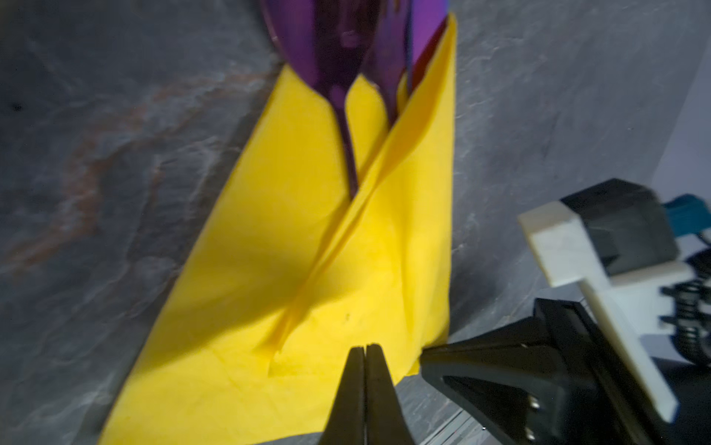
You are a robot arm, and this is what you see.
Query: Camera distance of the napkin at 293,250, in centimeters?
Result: 10 cm
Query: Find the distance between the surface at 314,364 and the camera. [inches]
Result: 5 in
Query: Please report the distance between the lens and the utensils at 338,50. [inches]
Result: 3 in
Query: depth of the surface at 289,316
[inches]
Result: 4 in
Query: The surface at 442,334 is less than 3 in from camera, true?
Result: No
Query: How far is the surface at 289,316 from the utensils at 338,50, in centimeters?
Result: 10 cm
